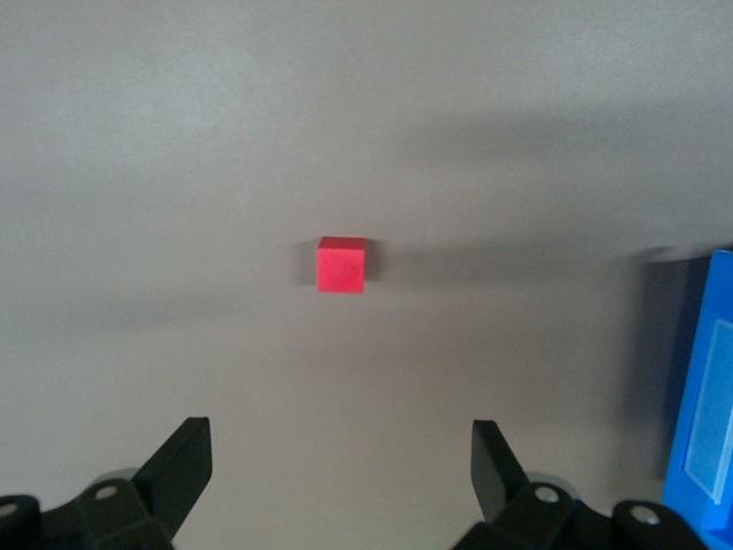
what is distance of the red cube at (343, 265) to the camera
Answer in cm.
32.9 centimeters or so.

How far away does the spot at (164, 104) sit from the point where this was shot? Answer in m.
I'd say 0.308 meters.

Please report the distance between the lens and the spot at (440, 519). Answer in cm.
Estimated at 43.4 centimeters.

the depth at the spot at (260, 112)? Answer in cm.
That's 30.9 centimeters.

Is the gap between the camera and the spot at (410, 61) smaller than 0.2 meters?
No.

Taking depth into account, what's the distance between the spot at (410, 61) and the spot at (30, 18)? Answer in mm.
About 253 millimeters apart.

